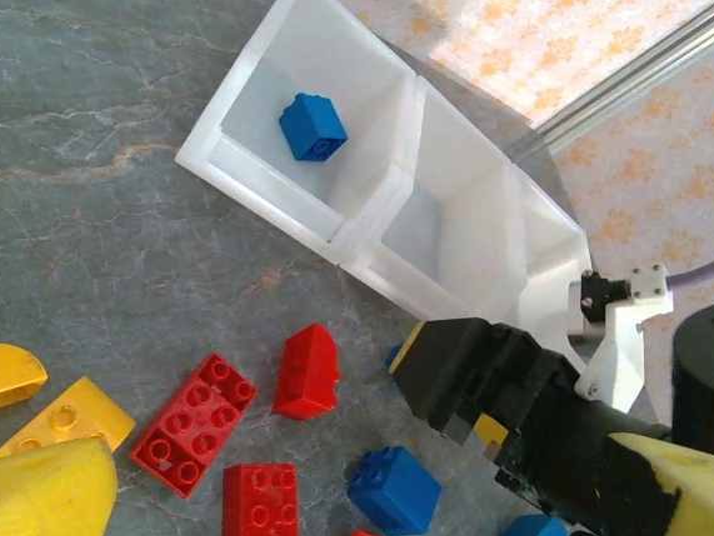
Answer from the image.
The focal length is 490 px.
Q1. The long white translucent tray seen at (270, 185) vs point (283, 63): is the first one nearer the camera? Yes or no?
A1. Yes.

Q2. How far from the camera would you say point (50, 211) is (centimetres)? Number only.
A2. 24.5

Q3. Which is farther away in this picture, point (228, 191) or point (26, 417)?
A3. point (228, 191)

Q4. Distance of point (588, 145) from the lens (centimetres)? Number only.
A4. 81.1

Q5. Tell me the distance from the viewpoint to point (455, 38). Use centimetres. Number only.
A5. 64.9

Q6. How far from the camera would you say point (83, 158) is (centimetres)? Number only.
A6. 26.9

